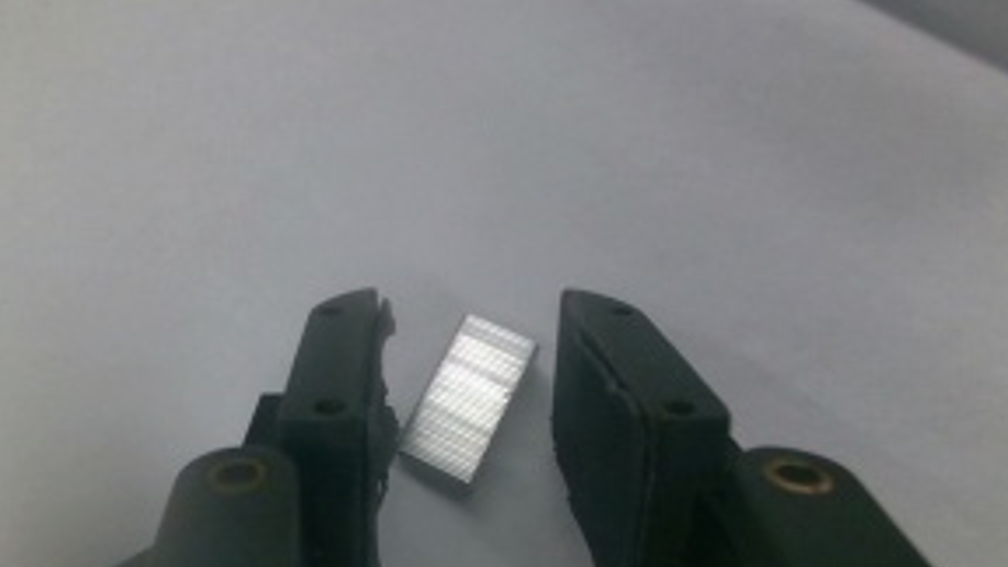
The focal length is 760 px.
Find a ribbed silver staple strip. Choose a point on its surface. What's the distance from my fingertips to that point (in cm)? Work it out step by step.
Where the fingertips would meet: at (461, 348), depth: about 11.2 cm
Ribbed silver staple strip: at (467, 400), depth: about 11.8 cm
Ahead = object depth - fingertip depth = 11.8 - 11.2 = 0.6 cm
Right of the fingertips: about 0.1 cm
Down from the fingertips: about 0.8 cm
Distance = sqrt(ahead^2 + right^2 + down^2) = sqrt(0.6^2 + 0.1^2 + 0.8^2) = 1.0 cm
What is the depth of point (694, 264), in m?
0.128
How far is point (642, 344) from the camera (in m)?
0.083
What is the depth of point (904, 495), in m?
0.110
